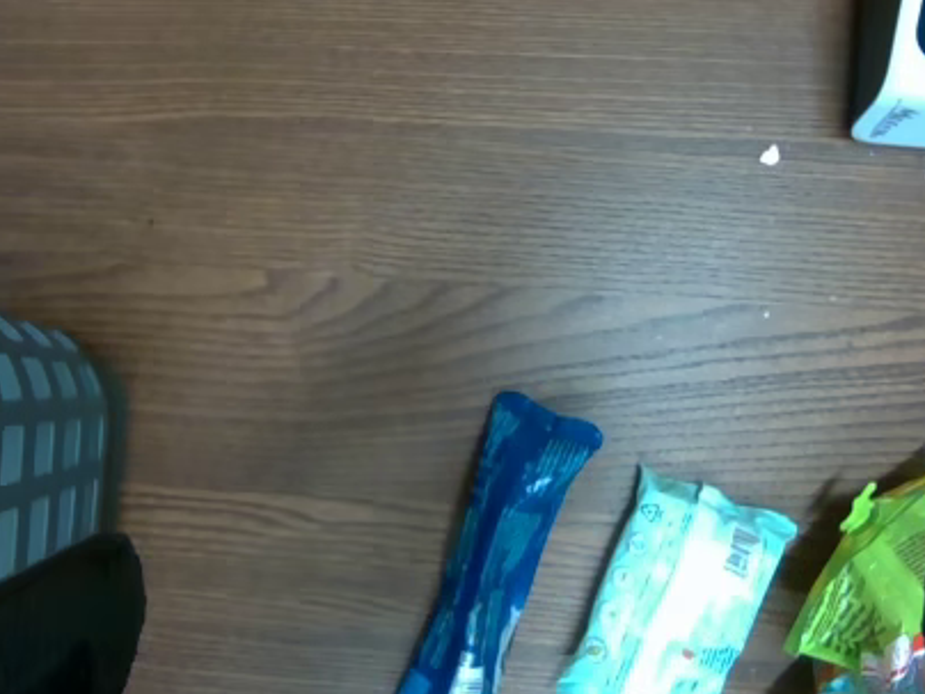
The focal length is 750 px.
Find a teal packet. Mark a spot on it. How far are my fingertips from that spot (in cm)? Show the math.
Where the fingertips would meet: at (516, 577), depth ≈ 9.5 cm
Teal packet: at (699, 548), depth ≈ 37.5 cm
Forward = object depth - fingertip depth = 37.5 - 9.5 = 28.0 cm
Right of the fingertips ≈ 9.0 cm
Down from the fingertips ≈ 8.4 cm
Total distance = √(forward² + right² + down²) = √(28.0² + 9.0² + 8.4²) = 30.6 cm
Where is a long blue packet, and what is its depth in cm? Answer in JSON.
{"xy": [543, 445], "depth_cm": 37.7}
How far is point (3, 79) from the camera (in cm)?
42.9
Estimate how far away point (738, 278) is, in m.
0.414
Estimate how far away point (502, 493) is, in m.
0.375
